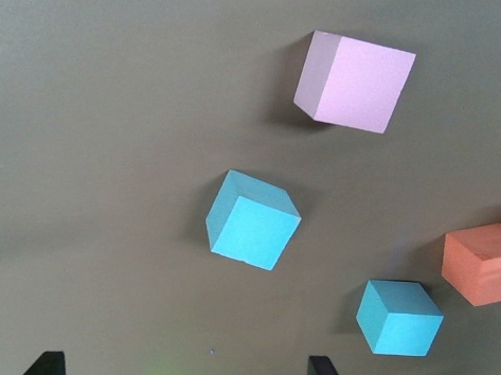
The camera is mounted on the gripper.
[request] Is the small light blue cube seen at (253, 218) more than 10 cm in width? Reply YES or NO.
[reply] NO.
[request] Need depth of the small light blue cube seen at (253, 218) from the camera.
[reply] 35.0 cm.
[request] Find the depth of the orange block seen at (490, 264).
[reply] 40.2 cm.
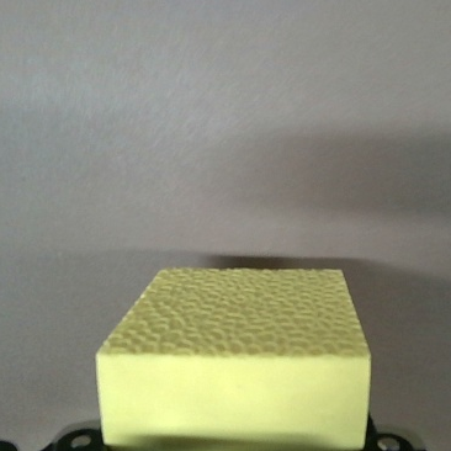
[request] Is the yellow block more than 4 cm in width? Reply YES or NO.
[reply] YES.
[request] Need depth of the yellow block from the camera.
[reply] 10.5 cm.
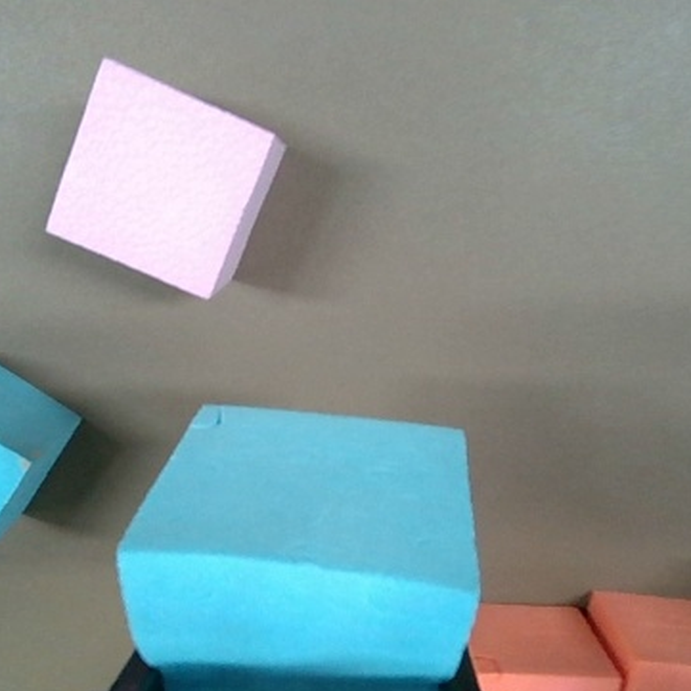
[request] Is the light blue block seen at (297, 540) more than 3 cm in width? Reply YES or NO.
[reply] YES.
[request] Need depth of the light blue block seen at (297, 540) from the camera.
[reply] 12.8 cm.
